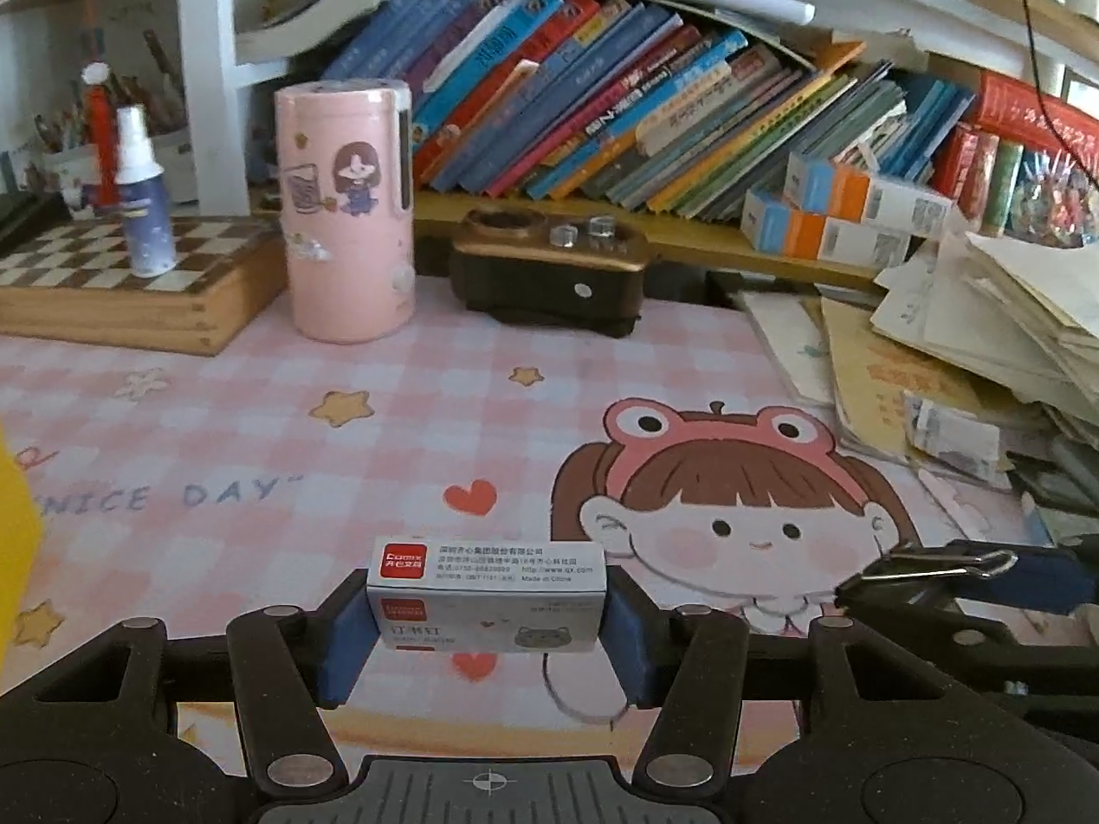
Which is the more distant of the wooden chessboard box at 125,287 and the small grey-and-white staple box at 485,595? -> wooden chessboard box
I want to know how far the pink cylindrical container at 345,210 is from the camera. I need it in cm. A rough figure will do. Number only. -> 35
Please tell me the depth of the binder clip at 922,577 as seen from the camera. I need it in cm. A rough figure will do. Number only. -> 14
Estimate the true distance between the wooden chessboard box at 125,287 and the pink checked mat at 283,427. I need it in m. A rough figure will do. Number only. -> 0.17
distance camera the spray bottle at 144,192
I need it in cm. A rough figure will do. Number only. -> 35
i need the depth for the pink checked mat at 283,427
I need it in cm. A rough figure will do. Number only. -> 33
